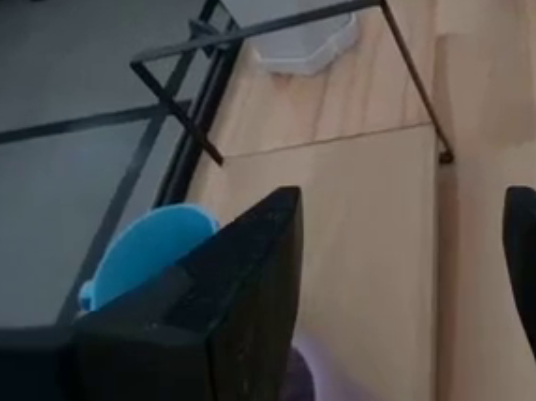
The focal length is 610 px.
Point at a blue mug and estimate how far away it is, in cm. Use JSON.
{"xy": [177, 227], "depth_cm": 39.2}
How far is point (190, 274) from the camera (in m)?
0.07
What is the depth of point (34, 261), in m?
2.01
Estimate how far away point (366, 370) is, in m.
0.37
